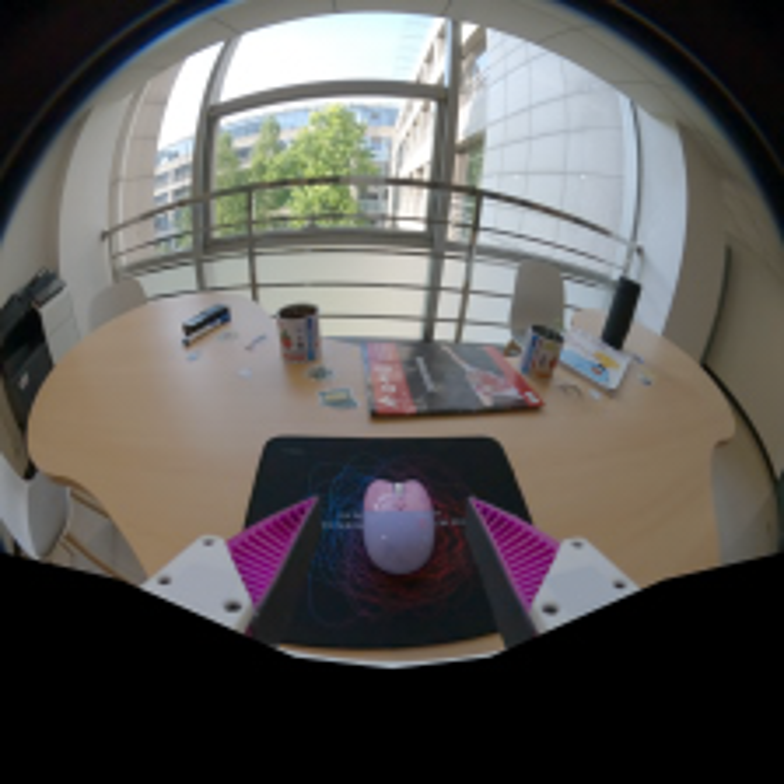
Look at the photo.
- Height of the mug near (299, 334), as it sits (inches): 3.3
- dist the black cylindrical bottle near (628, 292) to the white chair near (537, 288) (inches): 31.4
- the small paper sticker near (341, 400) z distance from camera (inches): 17.2
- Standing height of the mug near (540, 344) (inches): 3.3
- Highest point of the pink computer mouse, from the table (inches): 1.6
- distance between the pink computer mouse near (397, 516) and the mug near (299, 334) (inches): 13.4
